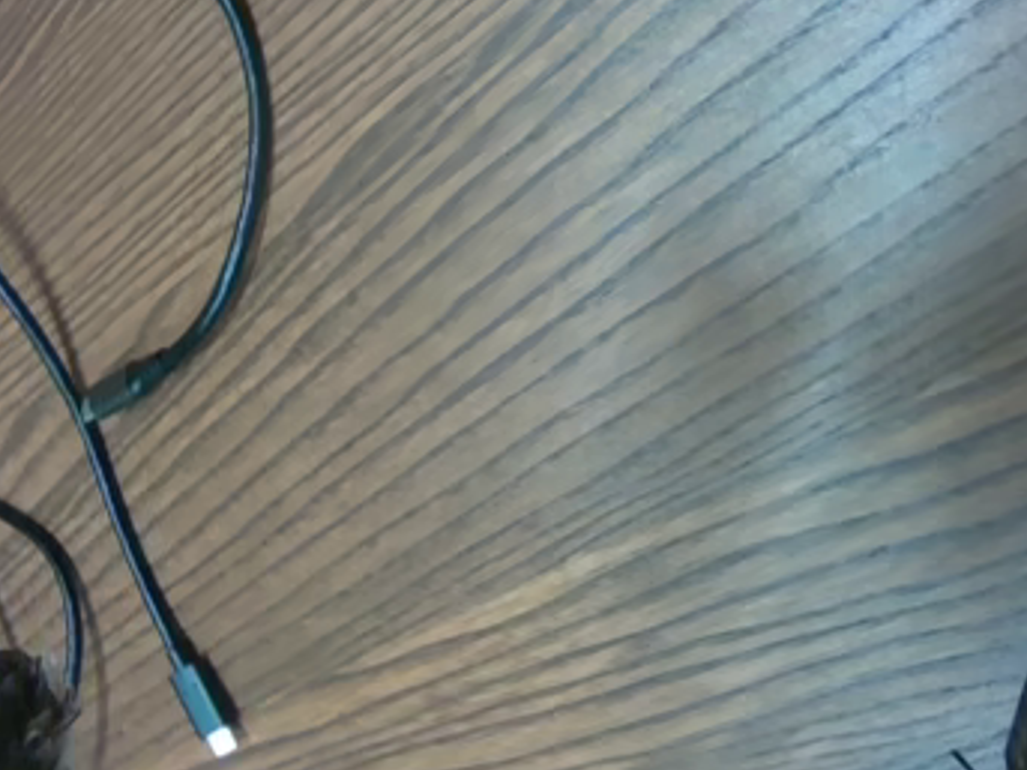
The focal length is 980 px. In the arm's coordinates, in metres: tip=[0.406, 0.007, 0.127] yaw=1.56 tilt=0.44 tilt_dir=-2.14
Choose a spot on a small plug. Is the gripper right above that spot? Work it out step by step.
Small plug: at (199, 687)
Going straight down, the gripper lands at: (770, 399)
Offset right in the image ≈ -0.170 m
Offset up in the image ≈ -0.110 m
Image right, in the arm's axes = (cos(yaw), sin(yaw)) = (cos(1.56), sin(1.56)) = (0.011, 1.000)
Image up, in the arm's axes = (-sin(yaw), cos(yaw)) = (-1.000, 0.011)
Move = offset right × image right + offset up × image up = -0.170 × (0.011, 1.000) + (-0.110) × (-1.000, 0.011) = (0.108, -0.171) m
New position = tip + move = (0.406, 0.007) + (0.108, -0.171) = (0.514, -0.164) m
Length of the move = √(0.108² + (-0.171)²) = 0.202 m
Lined up (within 0.02 m)? 0.202 ≥ 0.02, so no
